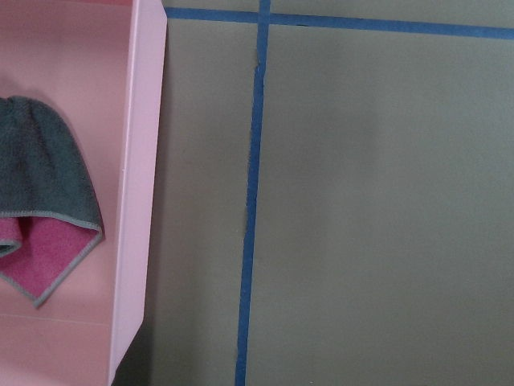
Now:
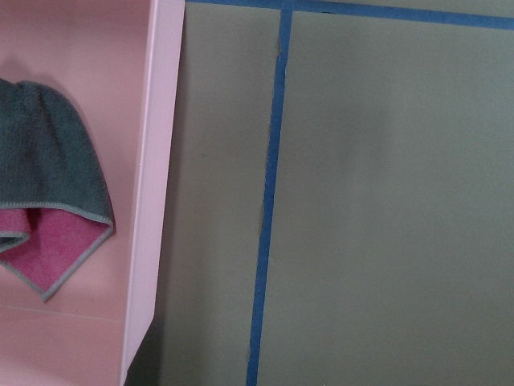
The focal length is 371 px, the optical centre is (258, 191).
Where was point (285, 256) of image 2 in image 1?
[269, 257]
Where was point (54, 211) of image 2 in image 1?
[44, 219]
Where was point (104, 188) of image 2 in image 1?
[92, 196]
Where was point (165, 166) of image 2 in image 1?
[151, 173]
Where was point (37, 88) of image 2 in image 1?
[27, 103]
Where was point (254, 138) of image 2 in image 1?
[235, 145]
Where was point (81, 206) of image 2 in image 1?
[71, 214]
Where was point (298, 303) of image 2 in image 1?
[282, 302]
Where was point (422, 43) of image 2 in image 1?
[391, 52]
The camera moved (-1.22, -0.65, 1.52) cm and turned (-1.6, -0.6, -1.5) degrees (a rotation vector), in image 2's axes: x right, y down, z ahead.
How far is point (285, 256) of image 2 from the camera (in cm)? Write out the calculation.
Same point in image 1: (269, 257)
Lens distortion: small
Without the rotation = (269, 257) rotated by (1.6, 0.6, 1.5) degrees = (271, 247)
Shift in x = 271 − 285 = -14 px
Pixels from centre = 271 − 258 = 13 px
Depth = (focal length × move right − pixels from centre × move ahead) / shift = (371 × (-1.22) − 13 × 1.52) / (-14) = (-452.62 − 19.76) / (-14) = -472.38 / (-14) = 33.7 cm
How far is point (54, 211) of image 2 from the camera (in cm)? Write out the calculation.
Same point in image 1: (44, 219)
Lens distortion: small
Without the rotation = (44, 219) rotated by (1.6, 0.6, 1.5) degrees = (49, 203)
Shift in y = 203 − 211 = -8 px, too small to triangulate
Depth by eye ≈ 33.9 cm
